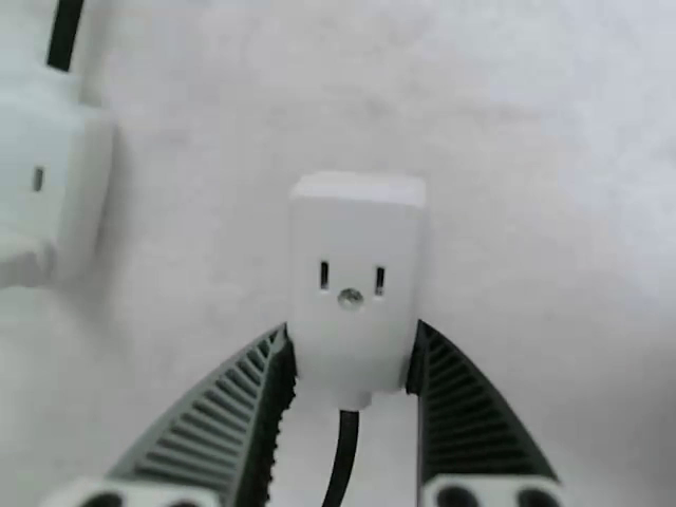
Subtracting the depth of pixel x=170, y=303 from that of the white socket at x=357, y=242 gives -36 mm.
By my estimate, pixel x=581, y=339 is 149 mm from the camera.
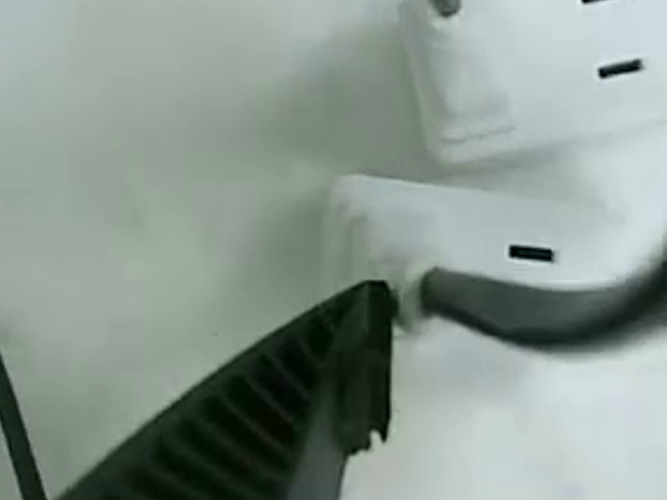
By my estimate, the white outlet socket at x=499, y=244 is 169 mm from the camera.
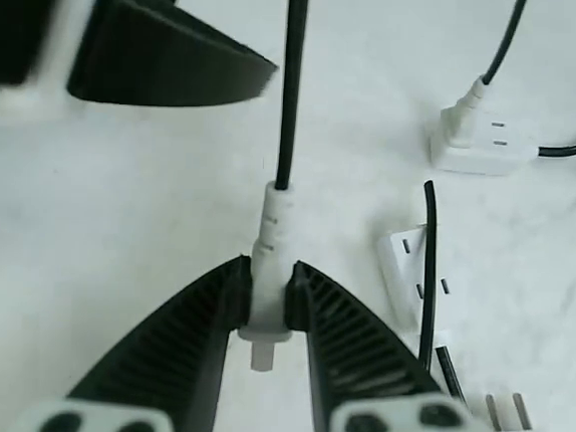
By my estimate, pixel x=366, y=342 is 99 mm from the camera.
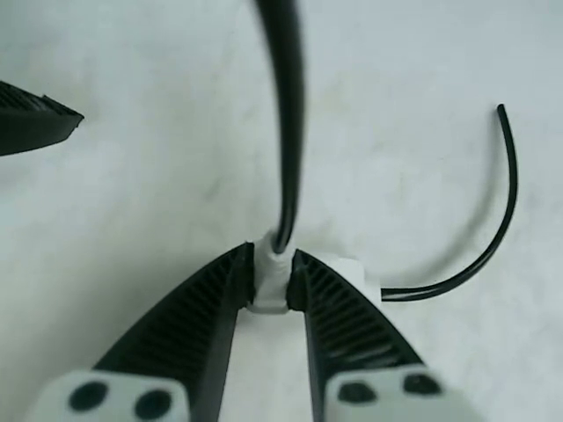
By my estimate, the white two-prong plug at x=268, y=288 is 128 mm from the camera.
